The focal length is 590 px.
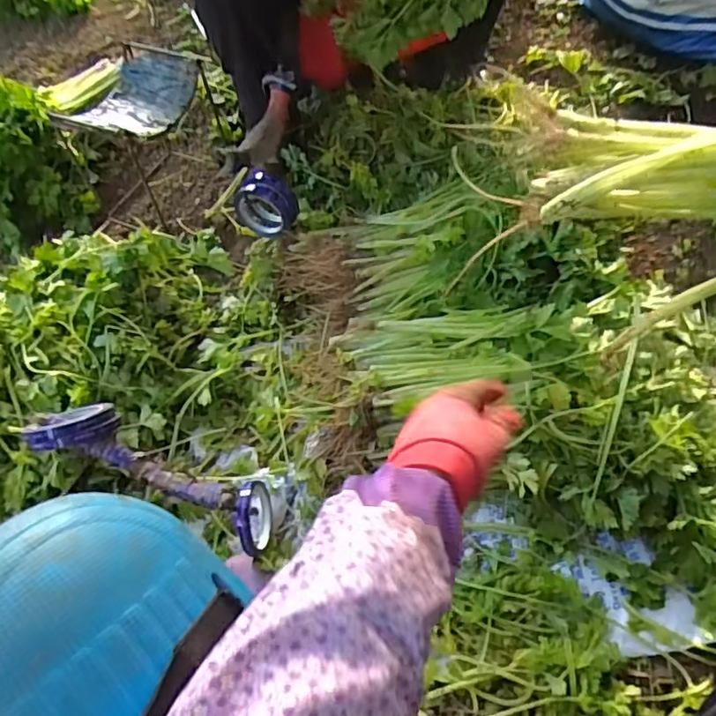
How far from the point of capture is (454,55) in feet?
3.870

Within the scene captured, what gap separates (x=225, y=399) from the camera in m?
0.898

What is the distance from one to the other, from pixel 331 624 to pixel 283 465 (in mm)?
510

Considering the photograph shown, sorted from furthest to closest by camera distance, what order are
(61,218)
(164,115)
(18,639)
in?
1. (61,218)
2. (164,115)
3. (18,639)

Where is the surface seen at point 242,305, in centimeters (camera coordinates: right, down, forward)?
(-19.3, -8.8, 98.8)

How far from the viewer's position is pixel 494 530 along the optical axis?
0.763m

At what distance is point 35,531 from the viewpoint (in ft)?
1.038

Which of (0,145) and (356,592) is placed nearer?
(356,592)

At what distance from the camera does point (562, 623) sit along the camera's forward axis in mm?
678

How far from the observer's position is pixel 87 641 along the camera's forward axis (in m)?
0.291

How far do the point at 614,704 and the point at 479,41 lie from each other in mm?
1121

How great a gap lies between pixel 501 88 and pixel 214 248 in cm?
67.2

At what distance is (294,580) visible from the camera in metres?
0.334

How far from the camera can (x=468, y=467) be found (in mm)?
403

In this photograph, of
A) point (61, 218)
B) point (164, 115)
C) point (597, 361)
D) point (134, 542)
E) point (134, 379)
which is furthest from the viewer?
point (61, 218)

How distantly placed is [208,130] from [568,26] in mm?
854

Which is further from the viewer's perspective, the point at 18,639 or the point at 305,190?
the point at 305,190

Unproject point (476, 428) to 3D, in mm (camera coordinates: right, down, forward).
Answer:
(86, 52, 430)

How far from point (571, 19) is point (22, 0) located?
1406 mm

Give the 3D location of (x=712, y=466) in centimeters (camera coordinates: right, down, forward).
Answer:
(42.8, 13.1, 71.3)

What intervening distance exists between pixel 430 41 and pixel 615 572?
791mm

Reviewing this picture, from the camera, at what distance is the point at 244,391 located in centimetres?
90.8

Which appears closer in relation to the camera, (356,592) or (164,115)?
(356,592)
